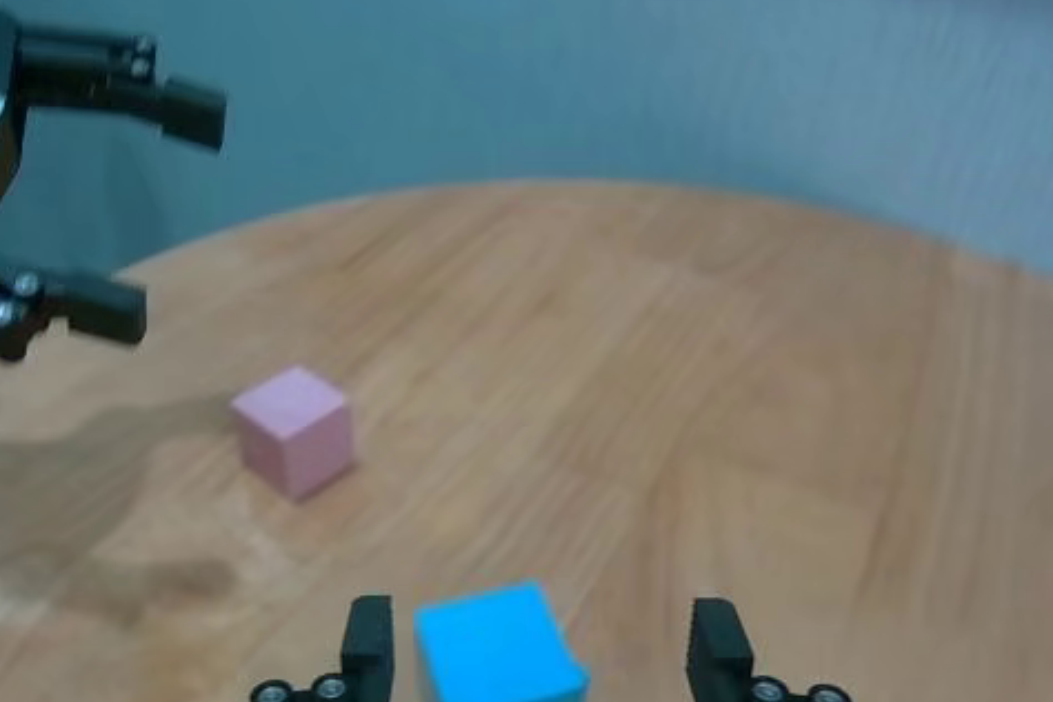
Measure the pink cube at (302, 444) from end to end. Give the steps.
Actual size ≈ 4.3 cm
Endpoints: (269, 378), (323, 486)
Size in pixels = √((323 - 269)² + (486 - 378)²) = 121 px
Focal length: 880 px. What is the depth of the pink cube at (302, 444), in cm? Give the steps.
Depth = focal length · actual size / size in pixels = 880 · 4.3 / 121 = 31.3 cm
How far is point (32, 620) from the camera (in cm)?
26.7
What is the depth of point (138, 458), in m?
0.327
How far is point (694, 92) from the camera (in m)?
0.550
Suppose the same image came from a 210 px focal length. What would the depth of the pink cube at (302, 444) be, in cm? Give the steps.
Depth = focal length · actual size / size in pixels = 210 · 4.3 / 121 = 7.5 cm
